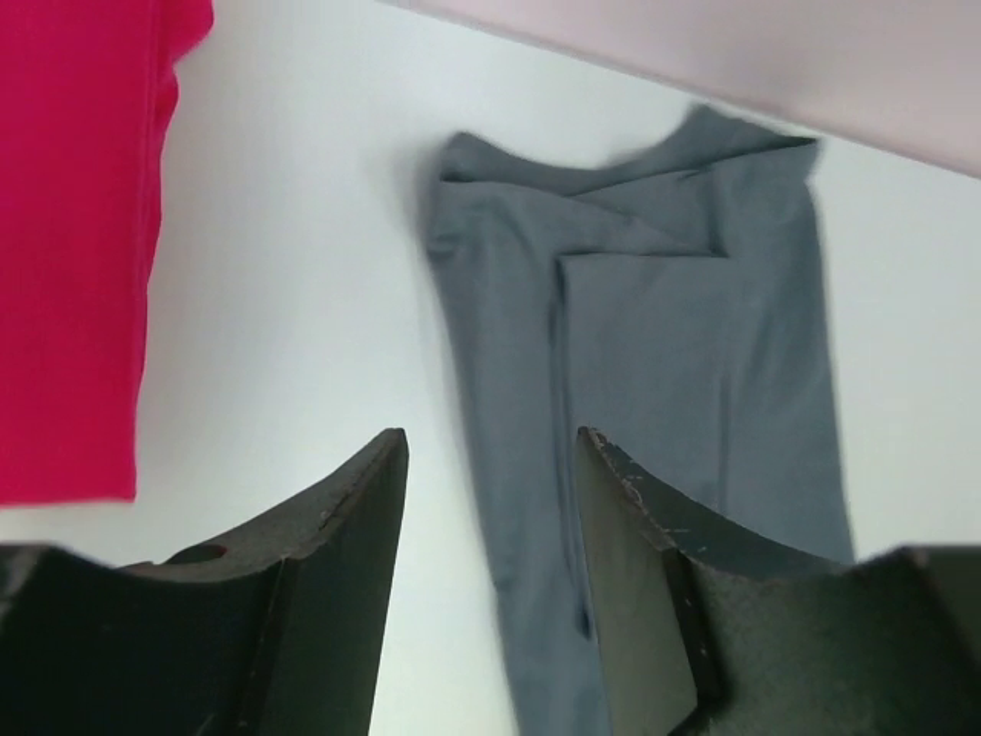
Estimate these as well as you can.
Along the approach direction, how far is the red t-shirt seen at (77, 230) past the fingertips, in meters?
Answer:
Around 0.096 m to go.
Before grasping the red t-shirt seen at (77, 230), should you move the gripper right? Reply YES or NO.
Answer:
NO
